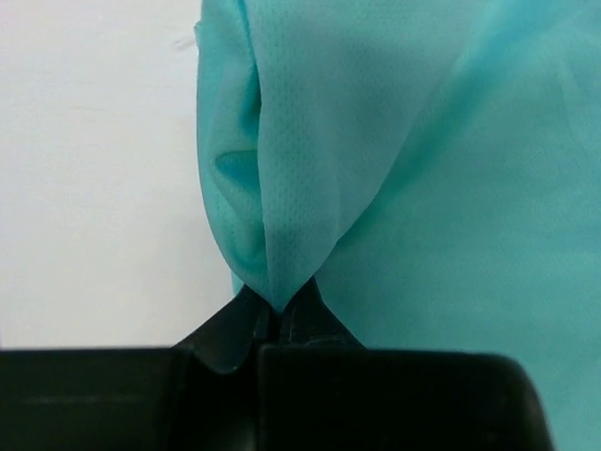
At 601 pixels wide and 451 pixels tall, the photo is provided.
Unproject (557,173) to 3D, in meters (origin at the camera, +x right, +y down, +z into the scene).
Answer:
(0.102, -0.021, 0.170)

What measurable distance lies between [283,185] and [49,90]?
189 millimetres

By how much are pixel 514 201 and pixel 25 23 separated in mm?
256

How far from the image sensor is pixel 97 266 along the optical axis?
251 millimetres

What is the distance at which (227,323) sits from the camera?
0.302ft

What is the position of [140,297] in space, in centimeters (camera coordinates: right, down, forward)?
(-9.1, 4.1, 24.7)

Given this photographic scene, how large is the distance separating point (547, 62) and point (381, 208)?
83mm

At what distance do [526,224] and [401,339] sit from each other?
0.07 metres

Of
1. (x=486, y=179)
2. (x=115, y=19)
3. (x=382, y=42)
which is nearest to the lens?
(x=382, y=42)

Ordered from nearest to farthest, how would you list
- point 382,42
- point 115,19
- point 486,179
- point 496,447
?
point 496,447 < point 382,42 < point 486,179 < point 115,19

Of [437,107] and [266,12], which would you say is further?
[437,107]

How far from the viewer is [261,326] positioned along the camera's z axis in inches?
3.58

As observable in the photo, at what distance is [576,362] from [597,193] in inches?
2.90

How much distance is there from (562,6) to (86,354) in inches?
7.40

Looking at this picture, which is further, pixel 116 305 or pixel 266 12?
pixel 116 305

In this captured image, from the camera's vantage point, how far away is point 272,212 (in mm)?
112

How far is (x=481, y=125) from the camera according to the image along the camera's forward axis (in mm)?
170

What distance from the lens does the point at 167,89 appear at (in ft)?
0.69

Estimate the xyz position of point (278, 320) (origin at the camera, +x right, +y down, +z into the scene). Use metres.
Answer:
(-0.005, 0.021, 0.096)

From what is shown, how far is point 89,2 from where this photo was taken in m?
0.21

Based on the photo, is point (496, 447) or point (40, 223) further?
point (40, 223)

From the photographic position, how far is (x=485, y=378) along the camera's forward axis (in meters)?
0.03

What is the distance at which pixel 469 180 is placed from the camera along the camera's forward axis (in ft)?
0.58
